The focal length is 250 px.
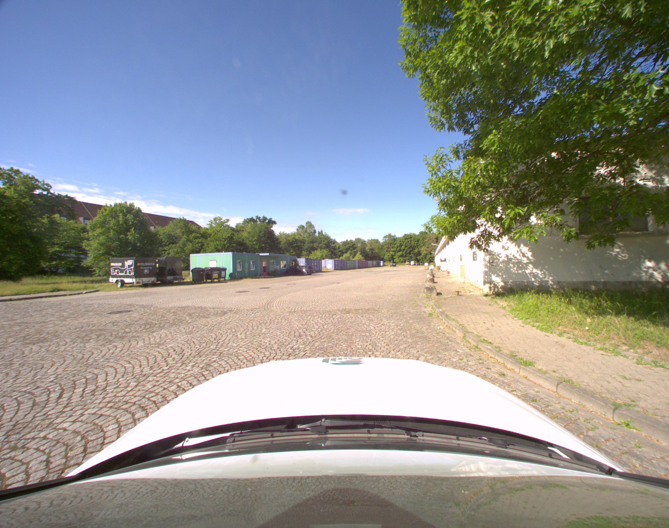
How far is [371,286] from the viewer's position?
1613 cm

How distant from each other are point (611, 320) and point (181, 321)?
381 inches

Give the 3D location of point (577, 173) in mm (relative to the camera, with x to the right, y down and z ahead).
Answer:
(3923, -1452, 4115)

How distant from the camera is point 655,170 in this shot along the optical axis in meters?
7.94

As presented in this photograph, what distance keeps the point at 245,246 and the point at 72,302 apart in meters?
43.1

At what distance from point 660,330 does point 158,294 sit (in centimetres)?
1945

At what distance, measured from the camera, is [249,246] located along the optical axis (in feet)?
192

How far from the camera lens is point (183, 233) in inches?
2553

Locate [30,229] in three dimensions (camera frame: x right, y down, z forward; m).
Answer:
(-32.54, -3.40, 26.40)

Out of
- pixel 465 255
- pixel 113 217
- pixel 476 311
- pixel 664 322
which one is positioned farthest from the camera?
pixel 113 217

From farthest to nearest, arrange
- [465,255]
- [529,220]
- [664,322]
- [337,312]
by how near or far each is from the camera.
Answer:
[465,255] → [529,220] → [337,312] → [664,322]

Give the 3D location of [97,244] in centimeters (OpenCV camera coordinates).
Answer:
(-3552, -264, 3686)

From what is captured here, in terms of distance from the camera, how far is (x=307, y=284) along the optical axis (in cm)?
1951

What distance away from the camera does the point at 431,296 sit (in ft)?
33.8

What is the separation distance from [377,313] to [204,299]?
8798mm

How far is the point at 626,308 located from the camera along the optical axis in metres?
5.52

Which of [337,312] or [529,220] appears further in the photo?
[529,220]

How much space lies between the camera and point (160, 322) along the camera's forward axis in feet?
23.1

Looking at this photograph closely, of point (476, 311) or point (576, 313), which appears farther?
point (476, 311)

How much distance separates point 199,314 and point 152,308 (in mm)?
3131

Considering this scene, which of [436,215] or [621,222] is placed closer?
[621,222]

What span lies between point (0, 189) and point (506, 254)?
2019 inches

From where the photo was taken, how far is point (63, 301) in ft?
42.6
